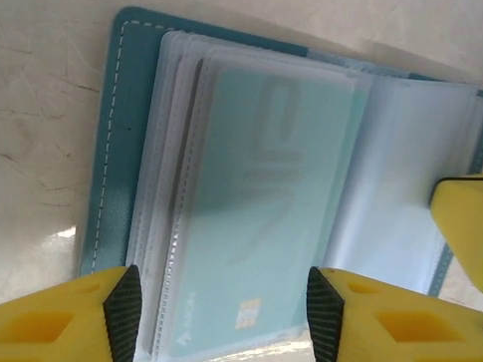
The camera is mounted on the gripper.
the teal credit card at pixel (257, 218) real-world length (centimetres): 9.1
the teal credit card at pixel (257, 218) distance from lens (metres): 0.118
